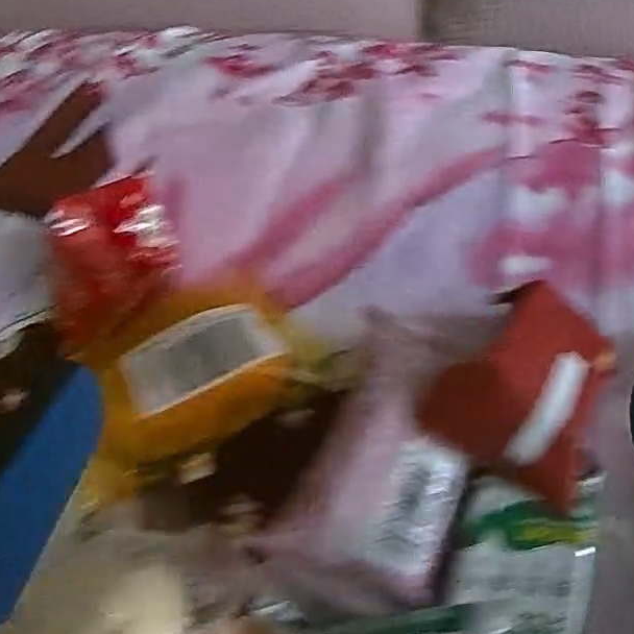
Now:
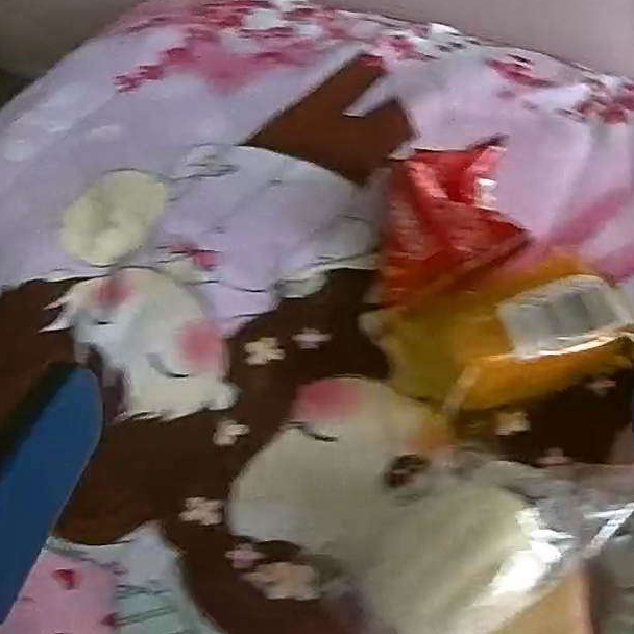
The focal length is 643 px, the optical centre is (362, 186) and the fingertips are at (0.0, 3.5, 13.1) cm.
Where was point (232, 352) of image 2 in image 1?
out of view
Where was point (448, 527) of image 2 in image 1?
[65, 596]
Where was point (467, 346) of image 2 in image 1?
[105, 402]
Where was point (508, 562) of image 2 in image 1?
[122, 632]
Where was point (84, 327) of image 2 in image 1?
out of view
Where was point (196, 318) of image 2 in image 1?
out of view
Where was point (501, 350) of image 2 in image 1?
[125, 406]
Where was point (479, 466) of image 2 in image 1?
[98, 533]
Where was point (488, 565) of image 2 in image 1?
out of view
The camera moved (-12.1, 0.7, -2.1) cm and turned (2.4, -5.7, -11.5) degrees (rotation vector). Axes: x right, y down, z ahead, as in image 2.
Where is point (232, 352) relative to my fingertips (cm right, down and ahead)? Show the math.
Match in image 1: out of view, so can't triangulate
Depth by eye ≈ 26.3 cm
Right of the camera ≈ -5.5 cm
Down from the camera ≈ 7.1 cm
Offset = (right, down, depth) - fingertips = (-5.5, 7.1, 26.3) - (0.0, 3.5, 13.1) = (-5.5, 3.6, 13.2) cm
Between the fingers? no
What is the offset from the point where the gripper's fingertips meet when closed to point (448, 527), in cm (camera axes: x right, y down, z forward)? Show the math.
Match in image 1: (65, 596)
Lens distortion: too large to triangulate
Depth by eye ≈ 16.9 cm
Right of the camera ≈ 2.5 cm
Down from the camera ≈ 10.0 cm
Offset = (right, down, depth) - fingertips = (2.5, 10.0, 16.9) - (0.0, 3.5, 13.1) = (2.5, 6.5, 3.8) cm
Between the fingers? no
